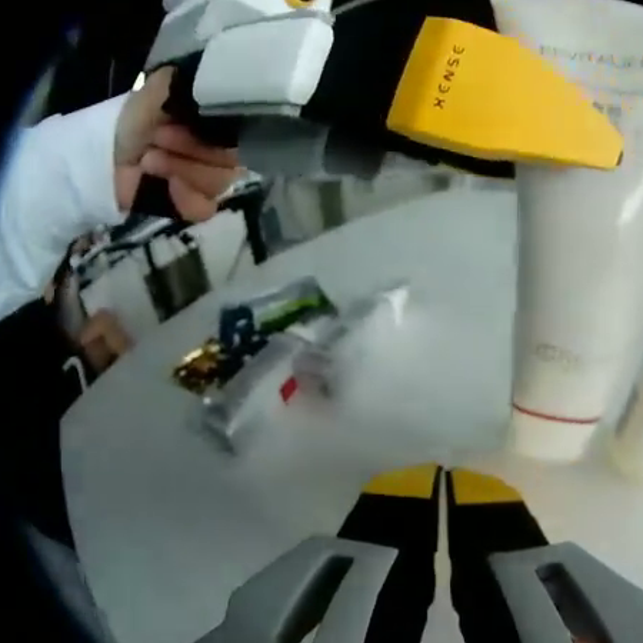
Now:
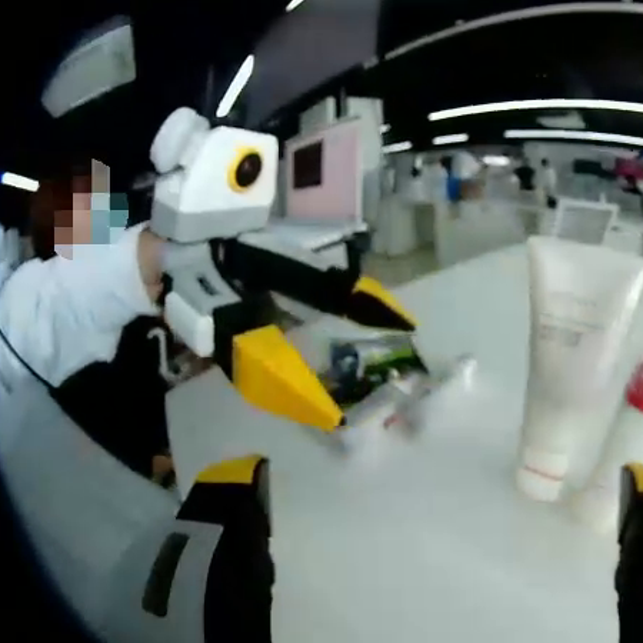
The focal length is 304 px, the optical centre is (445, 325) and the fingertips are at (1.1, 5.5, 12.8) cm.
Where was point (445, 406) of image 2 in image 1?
[372, 352]
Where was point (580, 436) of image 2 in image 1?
[628, 317]
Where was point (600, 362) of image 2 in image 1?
out of view
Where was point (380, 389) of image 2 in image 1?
[274, 341]
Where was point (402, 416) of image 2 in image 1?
[308, 372]
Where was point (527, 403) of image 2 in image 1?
[526, 275]
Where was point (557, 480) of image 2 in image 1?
[585, 423]
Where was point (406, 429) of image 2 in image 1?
[318, 394]
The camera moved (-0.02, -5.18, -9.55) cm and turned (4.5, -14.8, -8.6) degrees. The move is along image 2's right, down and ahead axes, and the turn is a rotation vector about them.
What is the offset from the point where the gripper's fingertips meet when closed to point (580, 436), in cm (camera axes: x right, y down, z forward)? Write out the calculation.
Same point in image 1: (628, 317)
Lens distortion: large, but it mostly cancels out here
Without the rotation = (628, 317) rotated by (-4.5, 14.8, 8.6) degrees = (756, 383)
Disparity in x = 756 − 580 = 176 px
Pixels from centre = 756 − 445 = 311 px
Depth = (focal length × move right − pixels from centre × move ahead) ÷ disparity = (304 × (-0.02) − 311 × (-9.55)) ÷ 176 = (-6.08 − (-2970.05)) ÷ 176 = 2963.97 ÷ 176 = 16.8 cm
Right of the camera ≈ 8.5 cm
Down from the camera ≈ 6.9 cm
From the fingertips = (right, down, depth) − fingertips = (8.5, 6.9, 16.8) − (1.1, 5.5, 12.8) = (7.4, 1.4, 4.0) cm
Between the fingers? no
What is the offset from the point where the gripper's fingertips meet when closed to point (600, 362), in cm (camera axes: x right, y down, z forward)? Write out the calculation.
Same point in image 1: out of view, so can't triangulate
Depth by eye ≈ 14.0 cm
Right of the camera ≈ 7.9 cm
Down from the camera ≈ 1.9 cm
From the fingertips = (right, down, depth) − fingertips = (7.9, 1.9, 14.0) − (1.1, 5.5, 12.8) = (6.8, -3.6, 1.2) cm
Between the fingers? no
